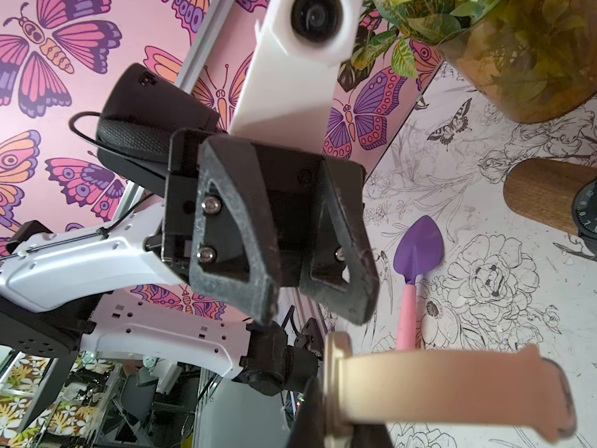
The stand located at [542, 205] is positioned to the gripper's right.
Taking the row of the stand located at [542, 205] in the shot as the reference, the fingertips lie below it.
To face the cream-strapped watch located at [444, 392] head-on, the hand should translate 24 mm to the right and 24 mm up.
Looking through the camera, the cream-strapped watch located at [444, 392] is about 70 mm away.
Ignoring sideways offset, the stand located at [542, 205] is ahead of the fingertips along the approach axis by 178 mm.
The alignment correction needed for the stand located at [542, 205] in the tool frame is 170 mm to the right and 21 mm down.
